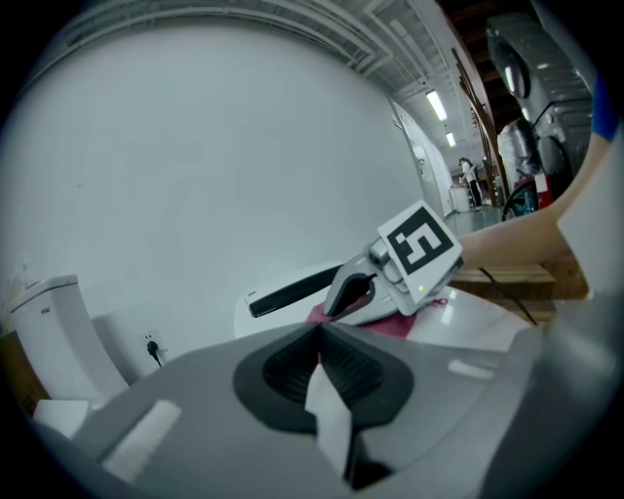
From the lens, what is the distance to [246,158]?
0.50m

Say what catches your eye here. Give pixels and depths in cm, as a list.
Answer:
- cloth (392,326): 16.4 cm

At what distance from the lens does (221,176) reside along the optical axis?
44.9cm

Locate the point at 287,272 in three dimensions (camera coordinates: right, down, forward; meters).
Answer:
(-0.111, 0.095, 0.569)

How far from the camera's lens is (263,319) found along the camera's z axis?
0.26 metres

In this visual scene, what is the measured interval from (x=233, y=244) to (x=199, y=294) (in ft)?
0.67

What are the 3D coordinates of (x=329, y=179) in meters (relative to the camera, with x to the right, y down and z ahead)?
(0.071, -0.357, 0.722)

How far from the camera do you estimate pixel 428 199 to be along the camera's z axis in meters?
1.75

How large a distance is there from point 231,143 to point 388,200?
3.526ft

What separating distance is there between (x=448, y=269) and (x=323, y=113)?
1.09 m

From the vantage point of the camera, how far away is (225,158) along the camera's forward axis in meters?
0.46

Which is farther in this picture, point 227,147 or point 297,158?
point 297,158

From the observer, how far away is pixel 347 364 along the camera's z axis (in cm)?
7.4

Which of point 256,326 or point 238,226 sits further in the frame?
point 238,226

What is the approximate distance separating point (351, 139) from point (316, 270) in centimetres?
95.4

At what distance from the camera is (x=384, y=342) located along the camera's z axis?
70 millimetres

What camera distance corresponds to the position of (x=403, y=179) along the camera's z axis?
1273 mm

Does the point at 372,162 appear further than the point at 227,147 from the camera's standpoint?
Yes
